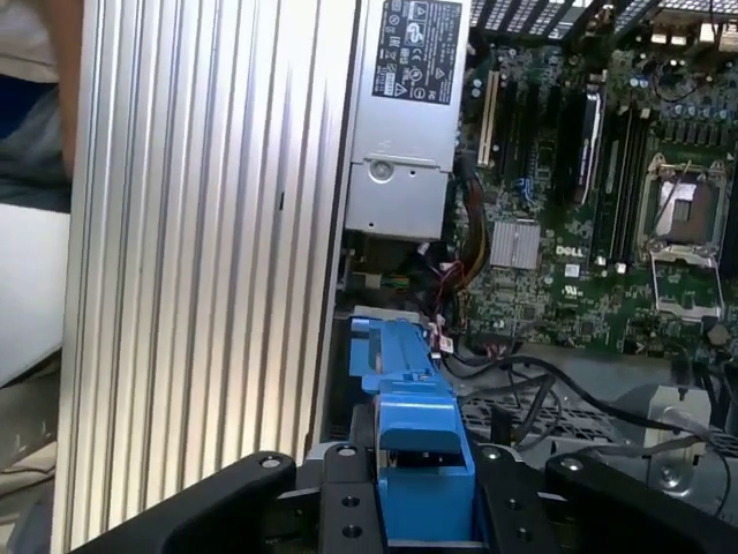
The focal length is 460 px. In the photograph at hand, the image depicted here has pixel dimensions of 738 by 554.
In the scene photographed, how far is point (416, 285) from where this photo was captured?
399 millimetres

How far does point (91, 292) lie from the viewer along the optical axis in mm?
493

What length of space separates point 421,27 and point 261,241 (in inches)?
10.66

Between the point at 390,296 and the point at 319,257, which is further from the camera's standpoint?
the point at 319,257

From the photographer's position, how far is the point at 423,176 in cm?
29.9

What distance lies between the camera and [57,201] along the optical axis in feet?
2.417

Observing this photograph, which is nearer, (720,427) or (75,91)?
(720,427)

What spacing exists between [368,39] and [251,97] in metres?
0.221

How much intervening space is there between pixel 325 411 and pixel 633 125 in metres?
0.388

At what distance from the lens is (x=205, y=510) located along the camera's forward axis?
9.1cm

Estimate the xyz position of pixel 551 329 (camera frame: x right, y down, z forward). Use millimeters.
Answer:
(182, 46, 451)

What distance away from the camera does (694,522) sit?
3.54 inches

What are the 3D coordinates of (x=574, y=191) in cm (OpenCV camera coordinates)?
(17.0, -7.6, 37.5)

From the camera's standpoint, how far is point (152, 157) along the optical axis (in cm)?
48.2

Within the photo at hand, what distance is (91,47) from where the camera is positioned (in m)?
0.482

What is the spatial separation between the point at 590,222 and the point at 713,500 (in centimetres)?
25.4

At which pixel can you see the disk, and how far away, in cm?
[418, 420], 11.2 cm
